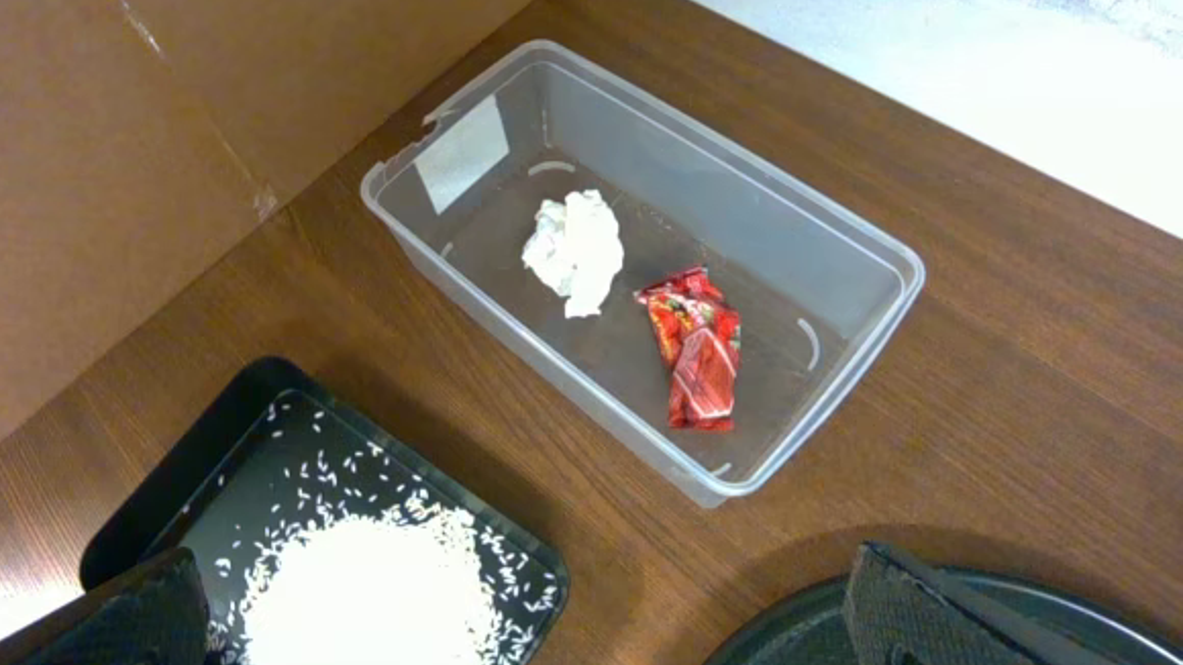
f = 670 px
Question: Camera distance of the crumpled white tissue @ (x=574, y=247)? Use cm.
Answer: 48.4

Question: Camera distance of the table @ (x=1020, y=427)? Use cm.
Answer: 42.1

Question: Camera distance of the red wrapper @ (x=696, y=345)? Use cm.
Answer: 43.4

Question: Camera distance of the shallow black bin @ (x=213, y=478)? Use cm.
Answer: 45.9

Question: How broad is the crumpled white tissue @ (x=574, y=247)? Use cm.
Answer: 7.2

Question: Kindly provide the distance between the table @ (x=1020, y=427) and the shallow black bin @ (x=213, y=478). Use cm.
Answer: 53.9

